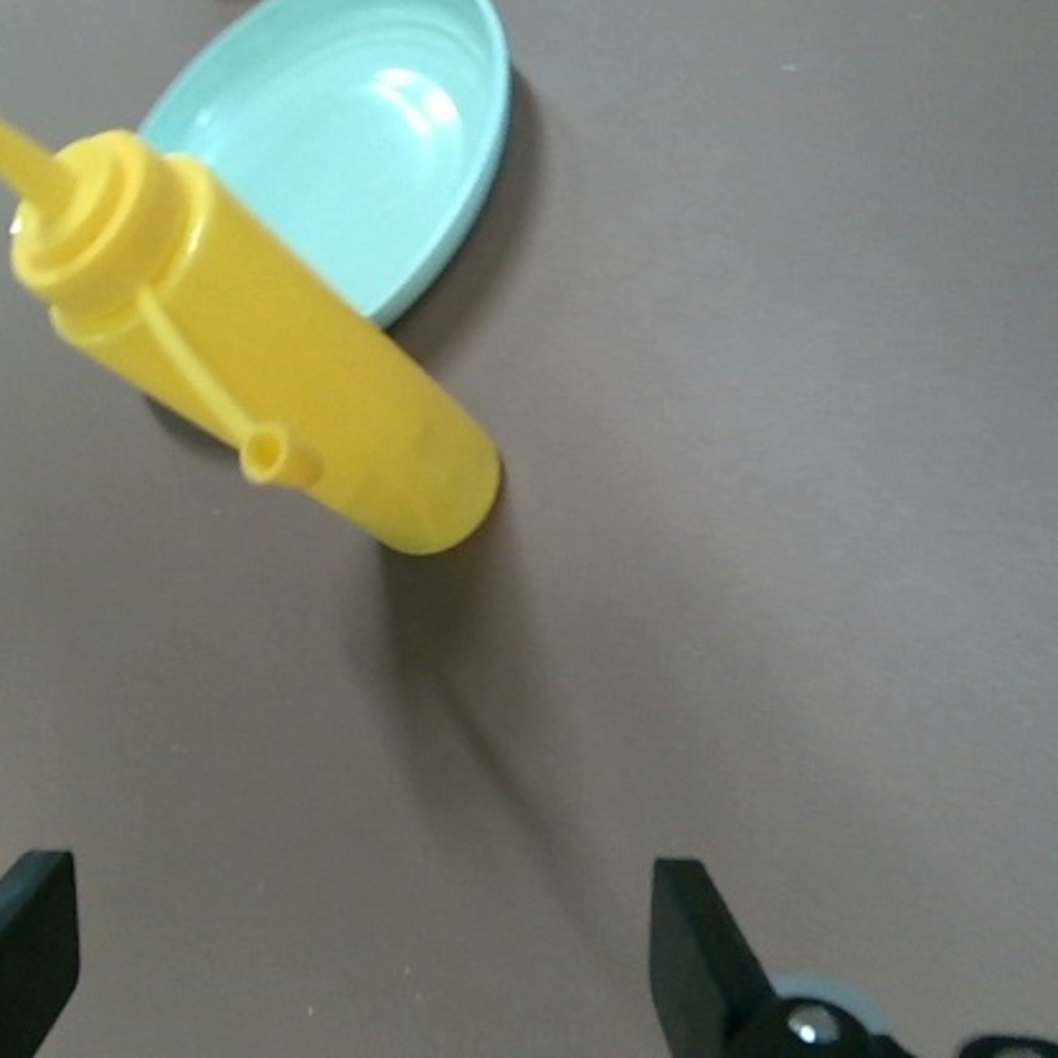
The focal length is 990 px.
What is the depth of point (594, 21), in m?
0.356
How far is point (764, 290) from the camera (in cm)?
28.3
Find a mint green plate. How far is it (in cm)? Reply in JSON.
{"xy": [348, 110], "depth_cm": 39.7}
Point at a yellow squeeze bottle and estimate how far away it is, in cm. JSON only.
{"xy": [163, 277], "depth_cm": 19.3}
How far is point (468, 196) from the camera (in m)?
0.318
